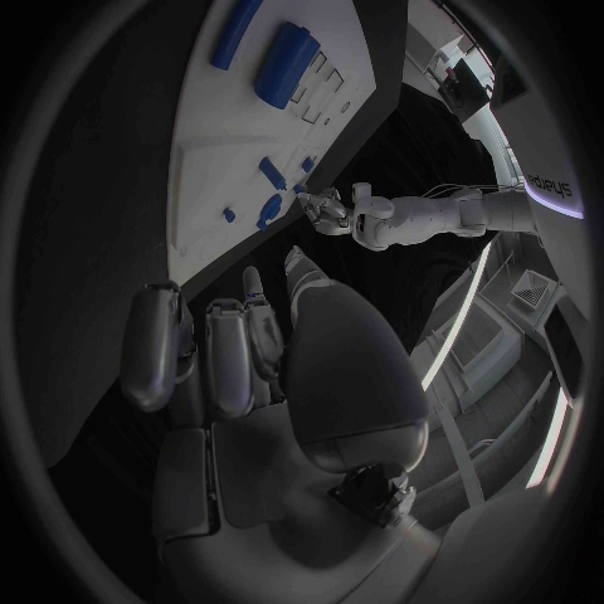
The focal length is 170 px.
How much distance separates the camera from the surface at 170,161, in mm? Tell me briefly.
105 mm.
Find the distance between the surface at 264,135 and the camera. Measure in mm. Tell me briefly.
The surface at 264,135 sits about 168 mm away.
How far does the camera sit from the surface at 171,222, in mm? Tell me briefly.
Depth: 147 mm.
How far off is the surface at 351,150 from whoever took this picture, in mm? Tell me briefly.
That's 518 mm.
